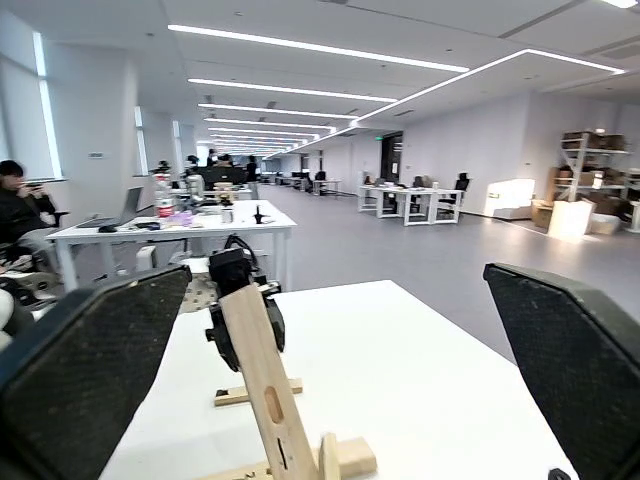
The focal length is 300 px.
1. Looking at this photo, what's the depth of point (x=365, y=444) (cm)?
Approx. 38.7 cm
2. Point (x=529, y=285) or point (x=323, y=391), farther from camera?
Point (x=323, y=391)
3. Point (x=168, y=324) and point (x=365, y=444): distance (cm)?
Approx. 38.7 cm
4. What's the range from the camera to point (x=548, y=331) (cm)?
Approx. 6.9 cm
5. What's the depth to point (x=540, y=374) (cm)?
Approx. 7.2 cm
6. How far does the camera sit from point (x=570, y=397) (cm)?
Approx. 6.3 cm
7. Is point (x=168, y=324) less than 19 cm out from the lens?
Yes
